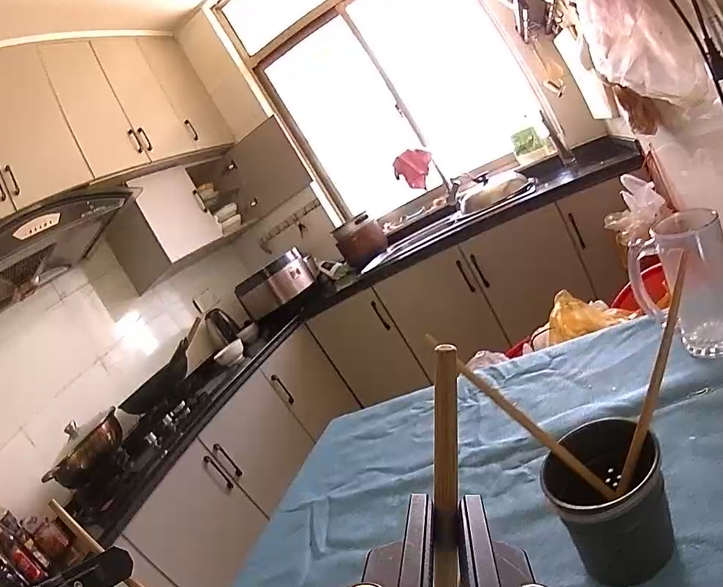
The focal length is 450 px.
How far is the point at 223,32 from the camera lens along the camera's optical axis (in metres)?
2.126

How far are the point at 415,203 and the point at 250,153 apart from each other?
91.2 cm

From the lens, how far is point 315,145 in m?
2.263

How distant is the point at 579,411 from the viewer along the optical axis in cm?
43.0

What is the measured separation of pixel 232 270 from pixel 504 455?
221.1 centimetres

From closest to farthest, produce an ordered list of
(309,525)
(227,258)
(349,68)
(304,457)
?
(309,525)
(304,457)
(349,68)
(227,258)

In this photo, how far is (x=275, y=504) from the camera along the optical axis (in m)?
1.333

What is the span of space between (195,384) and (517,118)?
1762 millimetres

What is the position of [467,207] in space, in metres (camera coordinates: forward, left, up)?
(1.655, -0.388, 0.333)

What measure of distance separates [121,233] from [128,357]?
0.537 meters

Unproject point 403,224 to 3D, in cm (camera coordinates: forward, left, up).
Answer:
(216.0, -19.6, 33.9)

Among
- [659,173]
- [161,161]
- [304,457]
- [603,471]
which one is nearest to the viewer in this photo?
[603,471]

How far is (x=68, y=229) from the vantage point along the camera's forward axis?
124.0 centimetres

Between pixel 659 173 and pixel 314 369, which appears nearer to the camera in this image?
pixel 659 173

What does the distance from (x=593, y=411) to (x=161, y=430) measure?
129.3 centimetres

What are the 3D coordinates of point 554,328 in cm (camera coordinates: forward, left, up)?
(84.5, -38.6, -6.2)

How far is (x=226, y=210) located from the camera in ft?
7.376

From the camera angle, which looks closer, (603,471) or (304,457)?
(603,471)

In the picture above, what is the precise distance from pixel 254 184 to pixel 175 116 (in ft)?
1.941

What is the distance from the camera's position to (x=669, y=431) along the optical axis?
32.7 cm

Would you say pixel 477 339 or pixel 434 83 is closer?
pixel 477 339

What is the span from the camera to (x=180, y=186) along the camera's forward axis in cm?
193.7

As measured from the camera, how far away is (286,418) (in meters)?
1.553
